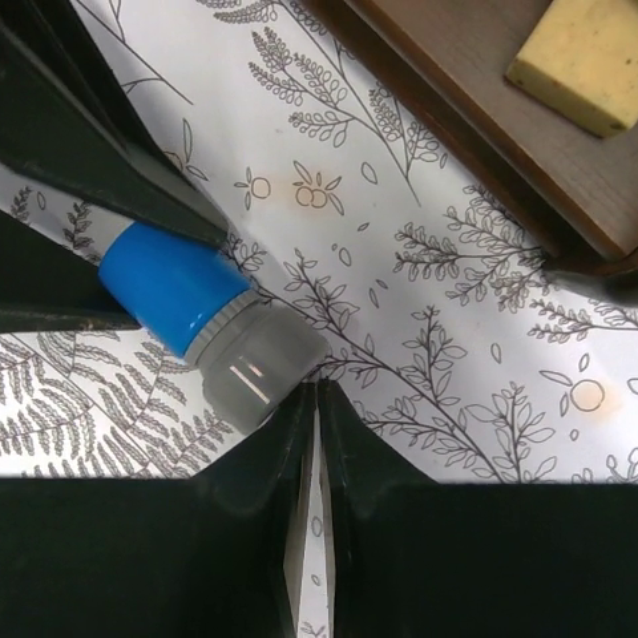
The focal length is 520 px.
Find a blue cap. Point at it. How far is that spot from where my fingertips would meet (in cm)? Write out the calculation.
Where the fingertips would meet: pixel (313, 392), depth: about 14.9 cm
Blue cap: pixel (172, 279), depth: about 12.7 cm
Ahead = object depth - fingertip depth = 12.7 - 14.9 = -2.2 cm
Right of the fingertips: about -3.4 cm
Down from the fingertips: about -3.0 cm
Distance = sqrt(ahead^2 + right^2 + down^2) = sqrt((-2.2)^2 + (-3.4)^2 + (-3.0)^2) = 5.0 cm
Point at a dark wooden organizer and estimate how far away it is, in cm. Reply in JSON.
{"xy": [632, 200], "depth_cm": 9.5}
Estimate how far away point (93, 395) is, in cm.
16.3
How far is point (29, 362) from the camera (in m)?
0.163
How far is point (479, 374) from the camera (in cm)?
14.8
